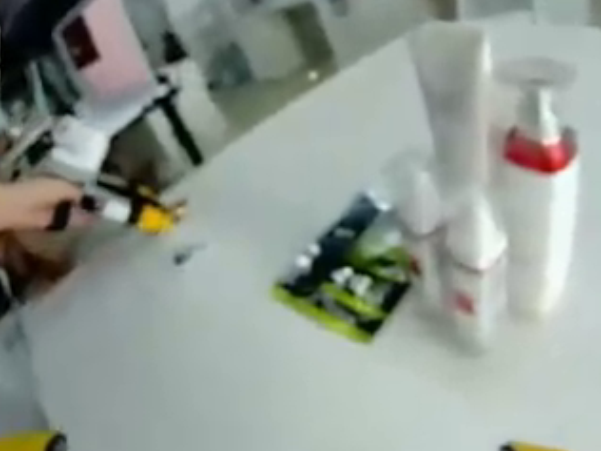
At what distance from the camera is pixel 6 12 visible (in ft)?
2.219

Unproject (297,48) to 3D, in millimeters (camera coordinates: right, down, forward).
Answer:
(-7, -1726, 3680)

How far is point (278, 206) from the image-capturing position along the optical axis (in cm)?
47.4

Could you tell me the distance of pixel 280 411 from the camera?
25.8 centimetres

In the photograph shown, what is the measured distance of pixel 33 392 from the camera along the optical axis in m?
0.376

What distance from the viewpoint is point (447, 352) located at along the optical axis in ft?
0.819

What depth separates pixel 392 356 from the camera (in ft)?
0.866

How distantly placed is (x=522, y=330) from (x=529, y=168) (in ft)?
0.394

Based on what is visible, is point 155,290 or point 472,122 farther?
point 155,290

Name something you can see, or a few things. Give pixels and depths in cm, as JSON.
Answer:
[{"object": "small bottle", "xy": [468, 280], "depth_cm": 20.3}, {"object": "tall white tube", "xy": [453, 111], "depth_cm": 21.5}, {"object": "red-collared pump bottle", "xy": [533, 219], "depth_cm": 19.6}]

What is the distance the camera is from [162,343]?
13.95 inches

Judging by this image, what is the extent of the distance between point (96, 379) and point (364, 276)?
27.7 centimetres

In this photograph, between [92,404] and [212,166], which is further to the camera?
[212,166]

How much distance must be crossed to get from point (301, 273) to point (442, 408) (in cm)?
18.1

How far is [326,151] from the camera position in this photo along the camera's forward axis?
1.802 feet

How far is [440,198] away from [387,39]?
108.36 inches

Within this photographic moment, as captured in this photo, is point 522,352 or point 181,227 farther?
point 181,227

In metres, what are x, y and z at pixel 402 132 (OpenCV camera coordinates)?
(0.137, -0.126, 0.522)
